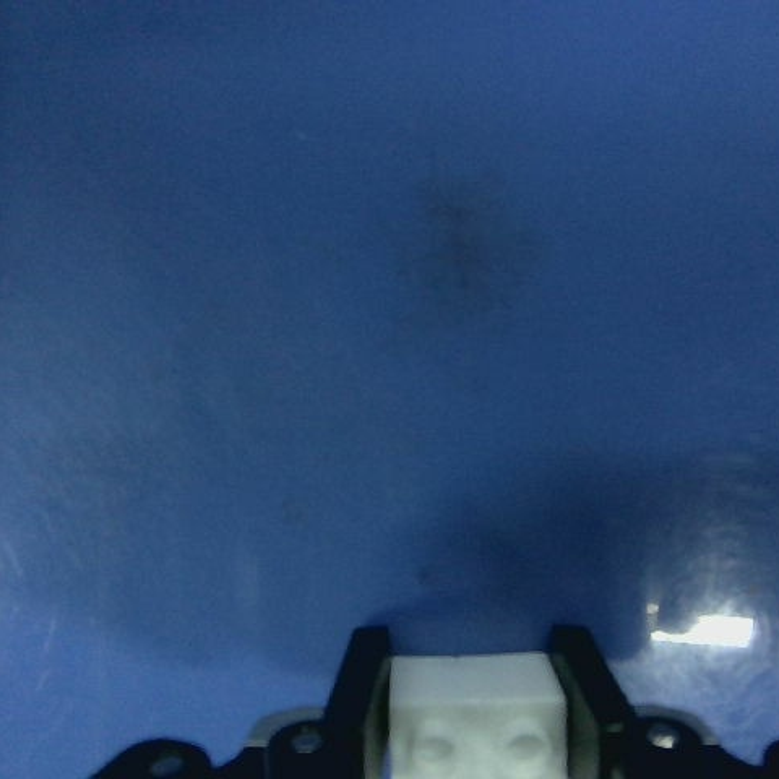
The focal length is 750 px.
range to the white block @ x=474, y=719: 0.139 m.
